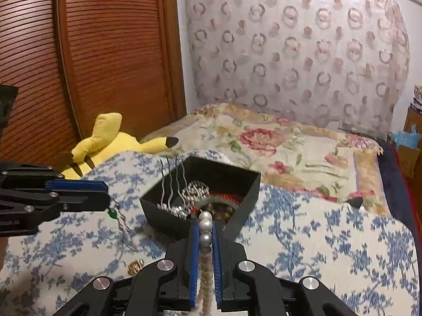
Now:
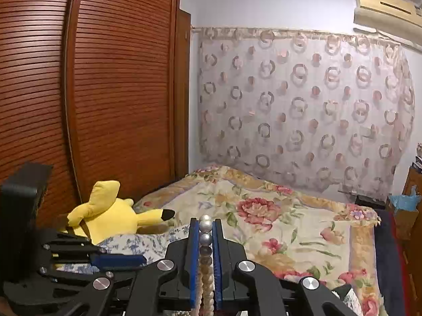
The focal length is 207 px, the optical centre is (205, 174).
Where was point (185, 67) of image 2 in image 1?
[174, 17]
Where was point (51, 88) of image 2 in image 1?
[45, 43]
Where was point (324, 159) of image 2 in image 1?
[321, 96]
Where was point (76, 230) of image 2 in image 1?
[81, 166]
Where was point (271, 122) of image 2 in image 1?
[266, 62]
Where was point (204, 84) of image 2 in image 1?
[195, 32]
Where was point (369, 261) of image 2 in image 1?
[376, 184]
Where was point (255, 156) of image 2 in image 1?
[252, 97]
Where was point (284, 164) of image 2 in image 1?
[283, 102]
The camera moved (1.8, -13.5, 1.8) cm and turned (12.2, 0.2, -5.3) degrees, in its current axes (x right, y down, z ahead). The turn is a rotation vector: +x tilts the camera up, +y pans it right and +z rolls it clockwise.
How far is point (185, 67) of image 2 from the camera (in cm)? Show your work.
In image 1: (174, 17)
Lens distortion: too large to triangulate
Depth by eye ≈ 194.1 cm
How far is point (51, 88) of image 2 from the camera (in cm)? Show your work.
In image 1: (45, 43)
Lens distortion: too large to triangulate
Depth by eye ≈ 63.8 cm
